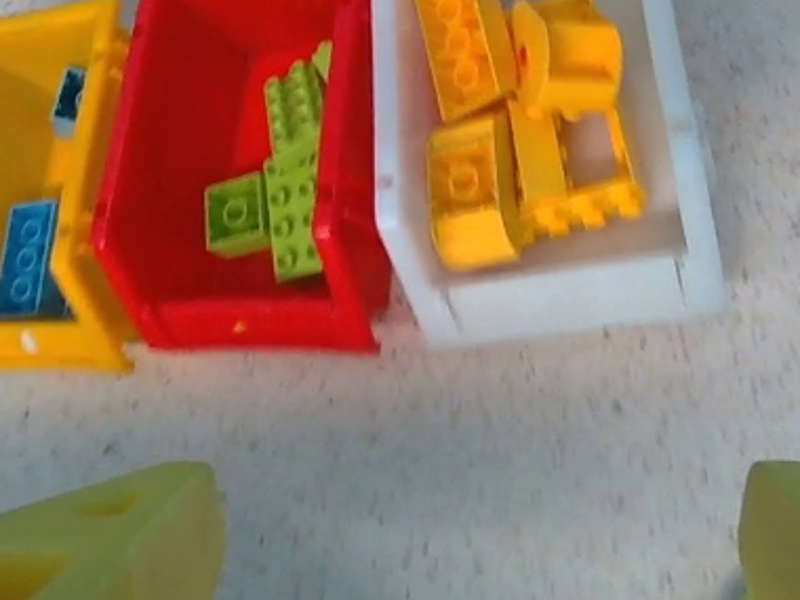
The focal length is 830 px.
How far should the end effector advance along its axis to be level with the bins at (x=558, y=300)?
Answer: Roughly 200 mm
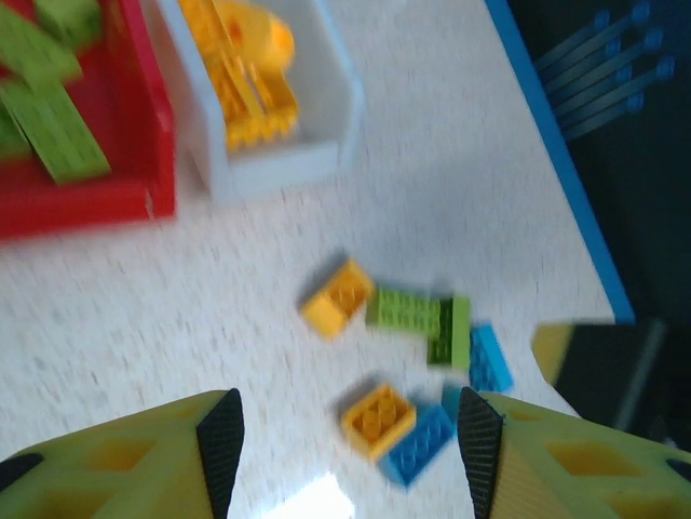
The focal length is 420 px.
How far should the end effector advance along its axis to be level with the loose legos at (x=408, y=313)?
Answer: Roughly 221 mm
